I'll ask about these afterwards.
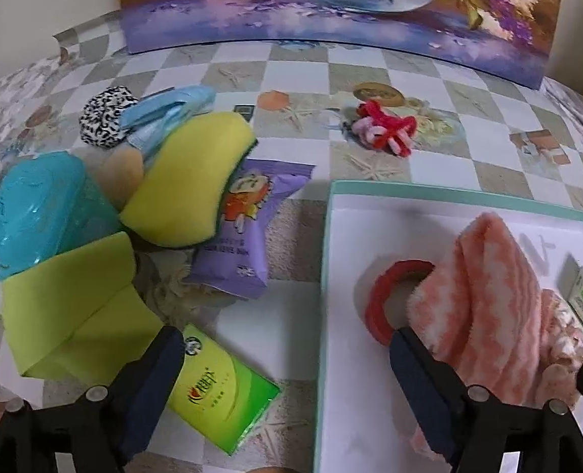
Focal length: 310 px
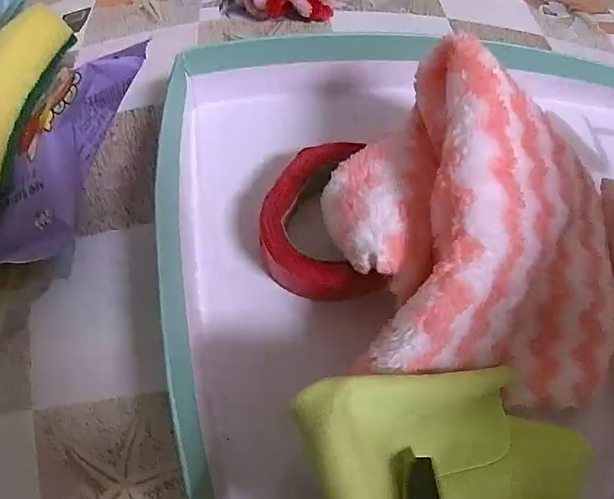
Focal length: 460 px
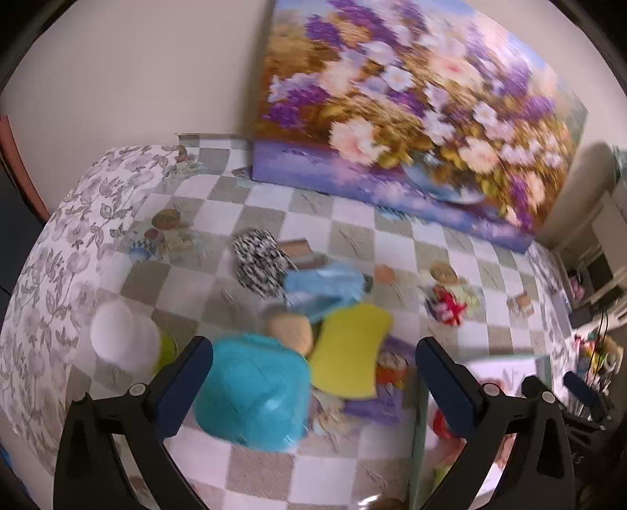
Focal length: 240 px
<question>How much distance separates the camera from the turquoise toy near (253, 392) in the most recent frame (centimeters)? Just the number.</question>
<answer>14.7</answer>
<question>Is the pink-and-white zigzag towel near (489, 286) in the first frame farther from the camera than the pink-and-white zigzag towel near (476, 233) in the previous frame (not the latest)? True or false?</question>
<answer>True</answer>
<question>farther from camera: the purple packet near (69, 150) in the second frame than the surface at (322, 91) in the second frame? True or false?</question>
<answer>False</answer>
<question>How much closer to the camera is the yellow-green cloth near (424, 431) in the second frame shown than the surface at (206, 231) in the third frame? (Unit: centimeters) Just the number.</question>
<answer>20.8</answer>
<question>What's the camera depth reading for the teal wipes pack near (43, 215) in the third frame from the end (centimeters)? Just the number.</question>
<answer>12.2</answer>
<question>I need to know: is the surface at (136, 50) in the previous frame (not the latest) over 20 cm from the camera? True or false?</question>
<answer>False</answer>
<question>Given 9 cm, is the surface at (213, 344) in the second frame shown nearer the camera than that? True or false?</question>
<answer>False</answer>
